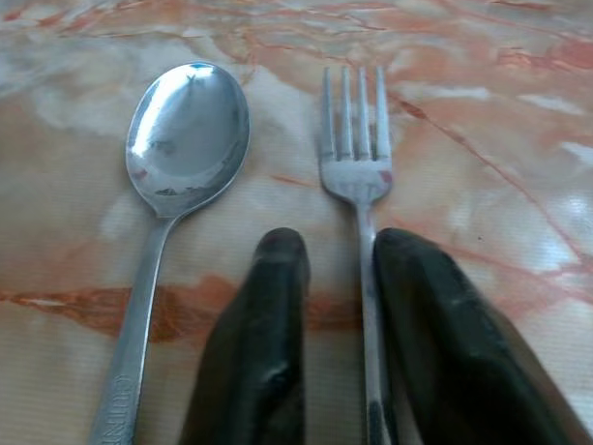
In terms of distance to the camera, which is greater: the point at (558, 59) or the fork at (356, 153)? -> The point at (558, 59) is further away.
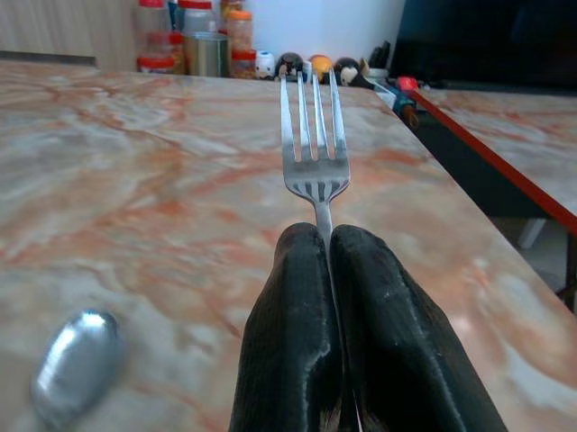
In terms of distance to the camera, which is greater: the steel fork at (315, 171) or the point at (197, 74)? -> The point at (197, 74) is further away.
